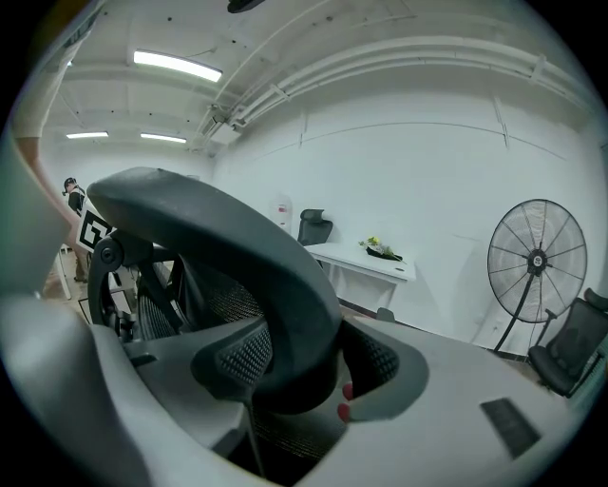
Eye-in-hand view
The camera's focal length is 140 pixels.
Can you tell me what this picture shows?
It is a wide fisheye view of a white-walled room, with dark gripper parts in the foreground and a table, office chairs and a large fan further back.
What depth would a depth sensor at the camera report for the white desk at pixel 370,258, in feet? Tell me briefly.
Depth: 4.2 feet.
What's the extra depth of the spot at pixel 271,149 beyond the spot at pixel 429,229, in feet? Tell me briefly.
Roughly 4.7 feet farther from the camera.
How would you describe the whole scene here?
A fisheye camera looks into a bright, mostly white room with pipes and strip lights along the ceiling. Large grey and black parts fill the foreground, while a white table, dark office chairs and a big round fan stand near the wall. A person is partly visible at the far left.
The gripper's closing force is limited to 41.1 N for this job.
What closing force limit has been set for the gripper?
The gripper's closing force is limited to 41.1 N.
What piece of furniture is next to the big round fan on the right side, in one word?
Chair
